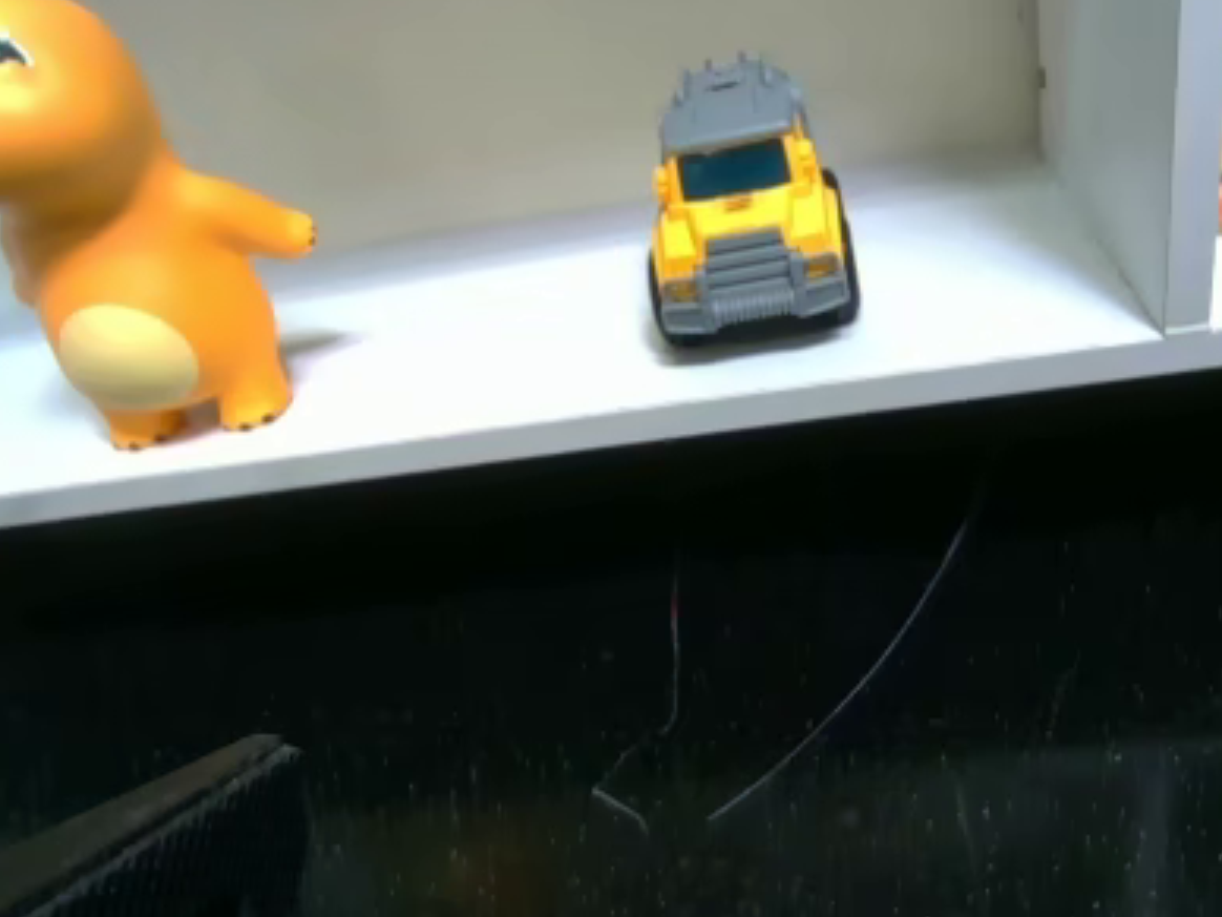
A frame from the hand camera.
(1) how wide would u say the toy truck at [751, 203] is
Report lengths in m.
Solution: 0.055 m
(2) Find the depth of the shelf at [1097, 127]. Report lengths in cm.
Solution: 32.9 cm
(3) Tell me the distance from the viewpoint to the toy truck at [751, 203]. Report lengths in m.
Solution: 0.309 m
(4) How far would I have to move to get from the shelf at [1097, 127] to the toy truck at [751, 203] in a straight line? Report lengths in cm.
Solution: 11.8 cm
